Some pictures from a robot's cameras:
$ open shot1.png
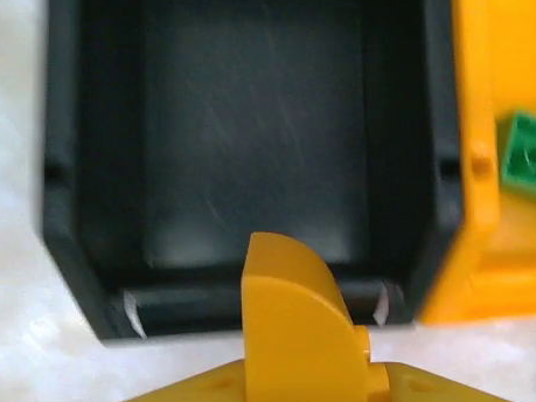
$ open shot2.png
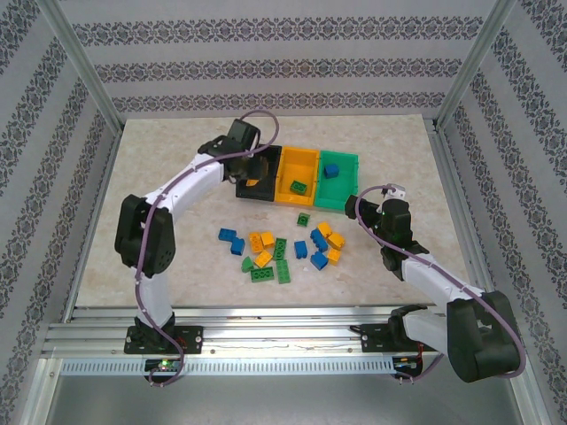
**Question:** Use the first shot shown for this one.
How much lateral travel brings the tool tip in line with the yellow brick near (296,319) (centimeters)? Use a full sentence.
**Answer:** The lateral offset of the yellow brick near (296,319) from the gripper fingertips is 0.4 centimetres left.

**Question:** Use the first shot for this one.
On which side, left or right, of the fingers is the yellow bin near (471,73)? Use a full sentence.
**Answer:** For alignment with the yellow bin near (471,73), the direction of travel is right.

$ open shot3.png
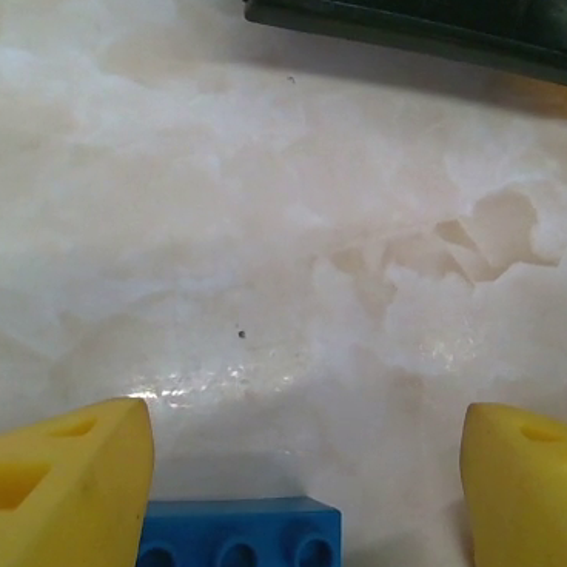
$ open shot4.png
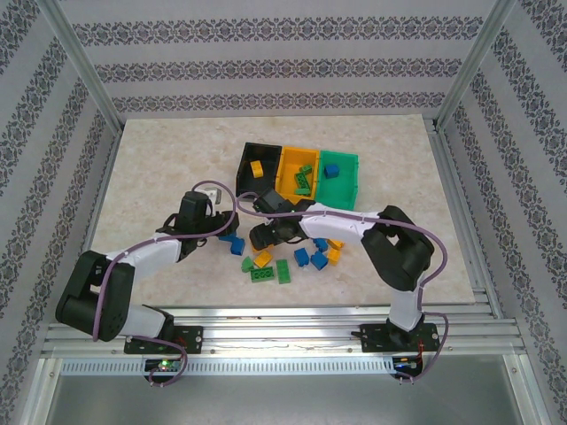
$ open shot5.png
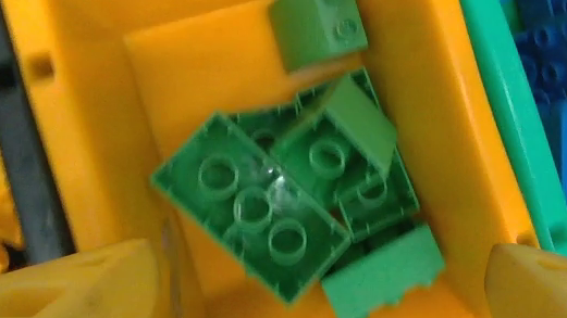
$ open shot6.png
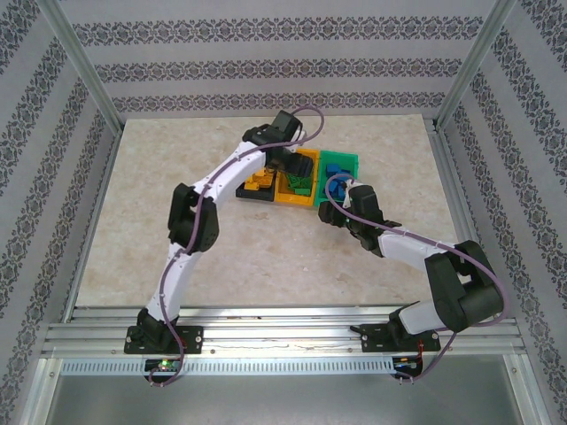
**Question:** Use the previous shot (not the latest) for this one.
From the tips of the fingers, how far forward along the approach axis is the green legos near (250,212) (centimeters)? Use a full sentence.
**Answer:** The forward offset of the green legos near (250,212) from the gripper's fingertips along the gripper's axis is 4.5 centimetres.

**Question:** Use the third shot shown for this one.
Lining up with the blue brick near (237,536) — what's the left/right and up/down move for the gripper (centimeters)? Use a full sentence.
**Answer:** To aim the arm at the blue brick near (237,536), jog it 1.3 centimetres left and 3.7 centimetres down.

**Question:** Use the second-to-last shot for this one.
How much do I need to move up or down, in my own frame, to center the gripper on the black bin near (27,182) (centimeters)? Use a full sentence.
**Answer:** From the hand camera's perspective, the black bin near (27,182) is offset from the gripper centerline by 0.9 centimetres up.

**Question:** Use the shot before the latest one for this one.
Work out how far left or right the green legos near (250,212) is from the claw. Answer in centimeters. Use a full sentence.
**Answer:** In the left-right direction, the green legos near (250,212) is displaced from the claw by 2.4 centimetres left.

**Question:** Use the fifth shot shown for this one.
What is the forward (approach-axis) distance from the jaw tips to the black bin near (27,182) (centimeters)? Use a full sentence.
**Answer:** The approach-axis offset between the TCP and the black bin near (27,182) is 1.6 centimetres.

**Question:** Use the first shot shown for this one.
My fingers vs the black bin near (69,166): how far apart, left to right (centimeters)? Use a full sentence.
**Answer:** The lateral offset of the black bin near (69,166) from the gripper fingertips is 6.8 centimetres left.

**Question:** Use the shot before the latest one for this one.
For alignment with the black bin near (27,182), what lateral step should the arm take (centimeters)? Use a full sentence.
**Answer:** With respect to the gripper tips, the lateral displacement of the black bin near (27,182) is 7.3 centimetres left.

